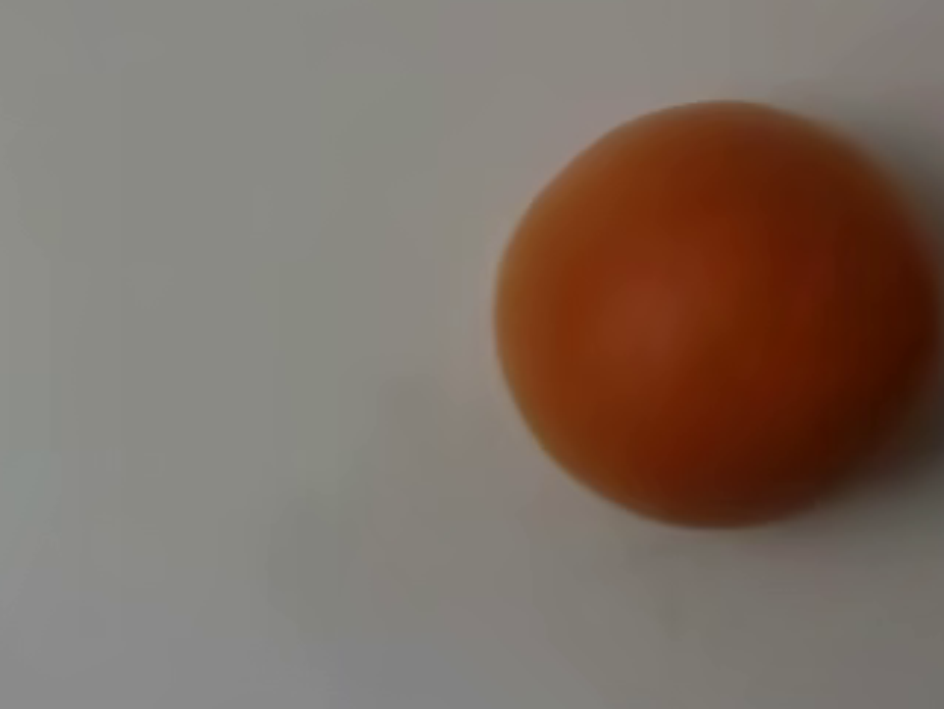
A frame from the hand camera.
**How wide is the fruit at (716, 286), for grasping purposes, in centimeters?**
6.5

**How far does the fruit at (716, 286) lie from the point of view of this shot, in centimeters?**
26.1

